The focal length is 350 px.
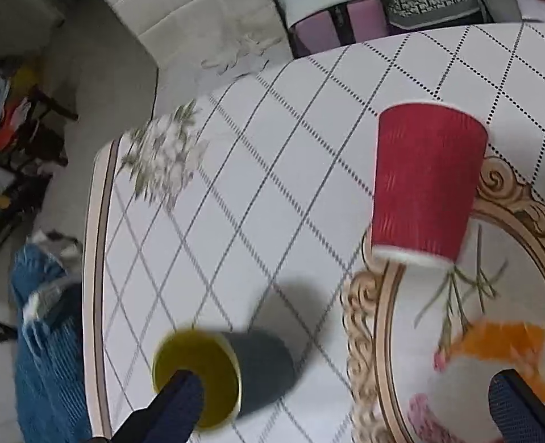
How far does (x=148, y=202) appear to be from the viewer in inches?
16.00

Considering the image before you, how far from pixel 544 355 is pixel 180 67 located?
3.553ft

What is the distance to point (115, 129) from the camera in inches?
70.42

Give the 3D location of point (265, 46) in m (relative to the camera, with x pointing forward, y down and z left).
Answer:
(0.837, -0.458, 0.037)

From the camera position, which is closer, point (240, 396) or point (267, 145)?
point (240, 396)

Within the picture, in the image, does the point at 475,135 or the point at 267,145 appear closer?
the point at 475,135

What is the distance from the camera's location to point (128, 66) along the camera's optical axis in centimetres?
198.5

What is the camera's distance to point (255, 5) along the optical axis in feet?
2.843

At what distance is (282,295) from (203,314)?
0.280ft

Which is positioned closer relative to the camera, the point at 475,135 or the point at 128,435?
the point at 128,435

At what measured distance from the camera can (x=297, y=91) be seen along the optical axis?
36.3 cm

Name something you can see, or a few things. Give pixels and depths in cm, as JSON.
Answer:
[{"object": "orange-and-white cup", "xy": [507, 356], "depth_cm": 15.4}, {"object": "white chair", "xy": [195, 15], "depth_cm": 87.6}, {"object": "red paper cup", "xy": [425, 185], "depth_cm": 20.8}]

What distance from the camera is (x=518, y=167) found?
246 millimetres

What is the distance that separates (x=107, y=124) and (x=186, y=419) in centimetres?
210.5

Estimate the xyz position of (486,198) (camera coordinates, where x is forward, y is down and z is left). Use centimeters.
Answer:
(25.1, -2.4, -17.6)

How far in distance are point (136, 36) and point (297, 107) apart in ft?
2.758

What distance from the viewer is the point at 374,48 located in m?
0.343

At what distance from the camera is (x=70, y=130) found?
206.3 centimetres
